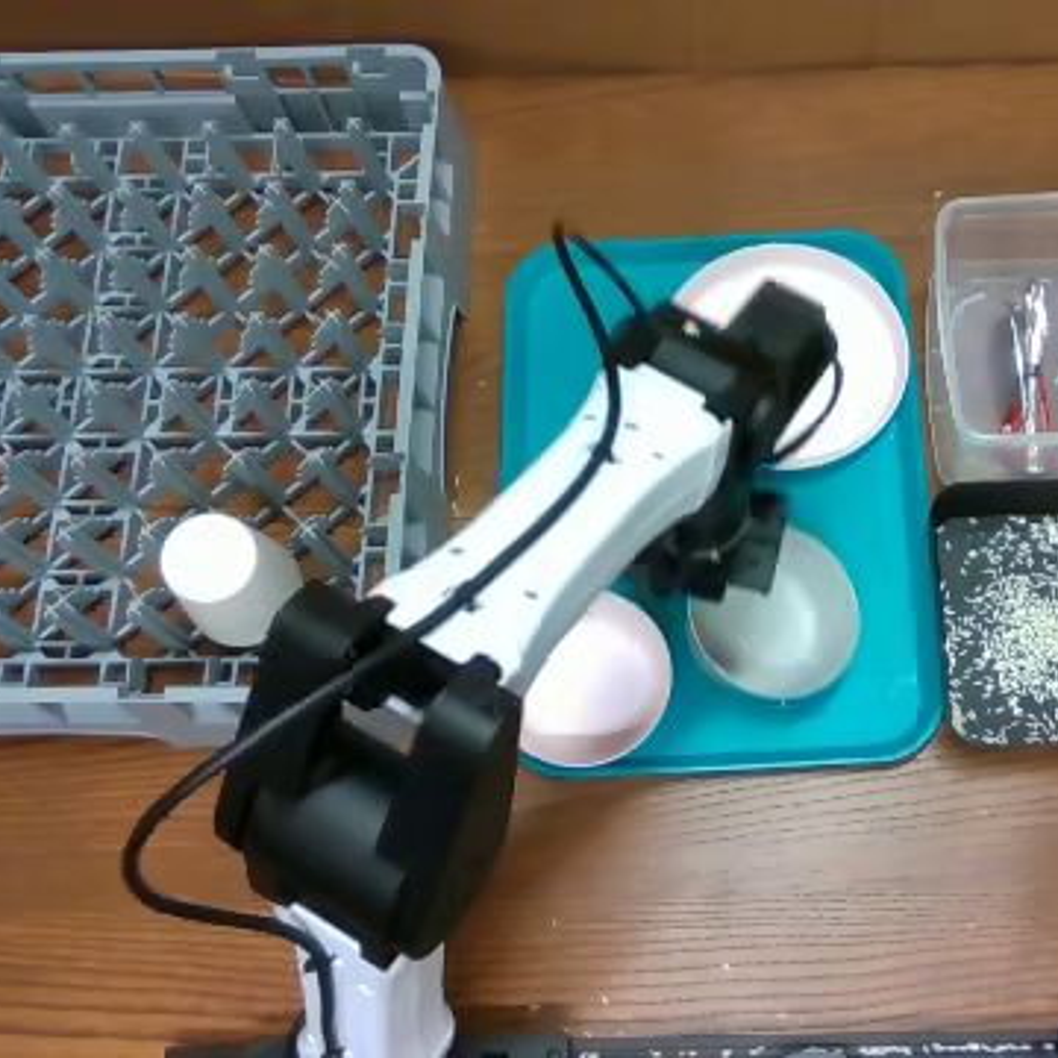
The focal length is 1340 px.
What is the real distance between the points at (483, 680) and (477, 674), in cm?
0.3
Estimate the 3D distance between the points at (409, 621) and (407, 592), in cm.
1.4
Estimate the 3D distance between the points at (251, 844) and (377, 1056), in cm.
17.2
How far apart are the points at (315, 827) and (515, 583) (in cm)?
11.3
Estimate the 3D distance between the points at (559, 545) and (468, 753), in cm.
9.7
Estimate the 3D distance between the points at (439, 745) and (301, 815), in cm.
7.2
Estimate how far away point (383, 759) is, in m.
0.50
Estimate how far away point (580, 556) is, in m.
0.52
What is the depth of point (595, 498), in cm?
53.3
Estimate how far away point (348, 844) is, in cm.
48.1
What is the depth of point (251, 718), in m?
0.48
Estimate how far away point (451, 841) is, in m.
0.46
